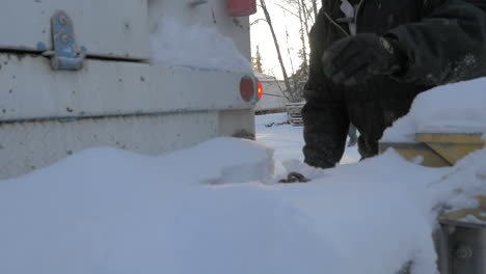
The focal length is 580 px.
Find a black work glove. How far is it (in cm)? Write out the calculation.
Location: (361, 58)
Endpoints: (323, 64), (402, 53)
Size in pixels = √((402 − 323)² + (64 − 53)²) = 80 px
Real size ≈ 19.9 cm
Distance from the camera = focal length × real size / size in pixels = 580 × 19.9 / 80 = 144.3 cm
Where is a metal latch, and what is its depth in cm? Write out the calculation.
Location: (64, 45)
Endpoints: (58, 11), (69, 70)
Size in pixels = √((69 − 58)² + (70 − 11)²) = 60 px
Real size ≈ 11.9 cm
Distance from the camera = focal length × real size / size in pixels = 580 × 11.9 / 60 = 115.0 cm
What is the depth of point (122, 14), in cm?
126.8
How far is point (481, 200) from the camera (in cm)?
111.4
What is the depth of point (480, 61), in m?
1.496
